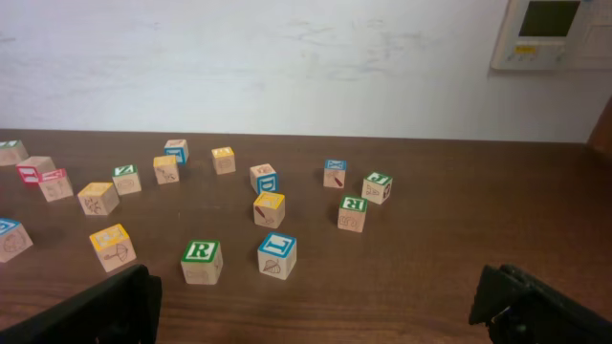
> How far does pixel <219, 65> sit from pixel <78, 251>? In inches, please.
15.0 inches
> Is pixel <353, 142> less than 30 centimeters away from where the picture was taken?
no
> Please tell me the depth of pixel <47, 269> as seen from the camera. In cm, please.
32.2 centimeters
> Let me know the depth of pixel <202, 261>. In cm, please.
29.3 centimeters
